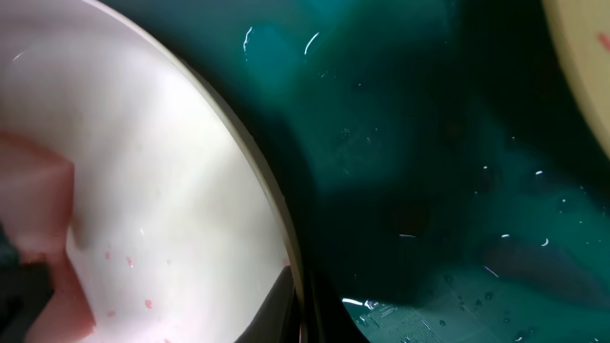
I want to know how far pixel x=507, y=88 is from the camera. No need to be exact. The depth is 0.07 meters.
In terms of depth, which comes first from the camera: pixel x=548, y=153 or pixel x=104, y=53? Pixel x=548, y=153 is the nearer one.
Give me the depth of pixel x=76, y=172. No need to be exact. Depth: 0.12 meters.
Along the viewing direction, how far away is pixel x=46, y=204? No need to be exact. The camera is 0.13 meters from pixel x=46, y=204.
